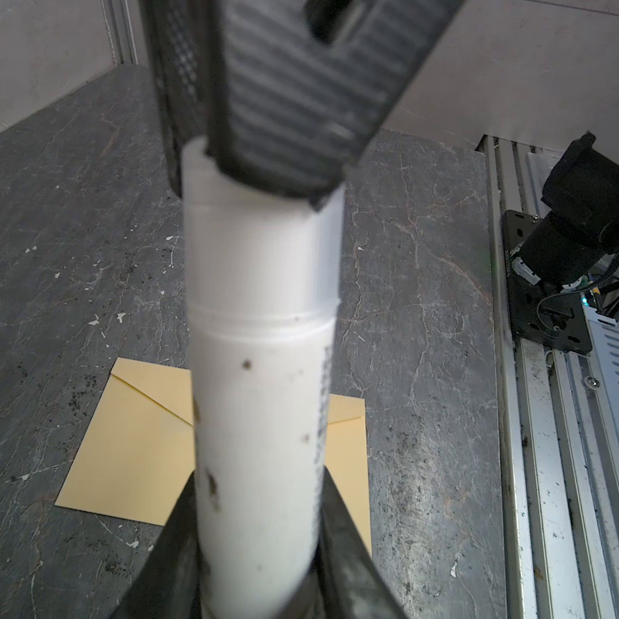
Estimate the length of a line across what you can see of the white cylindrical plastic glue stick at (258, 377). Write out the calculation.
Actual size ≈ 2.2 cm
Edge pixels: (192, 379), (329, 375)
Apparent size = √((329 − 192)² + (379 − 375)²) = 137 px
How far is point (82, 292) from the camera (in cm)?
35.2
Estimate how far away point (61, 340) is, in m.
0.32
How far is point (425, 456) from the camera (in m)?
0.28
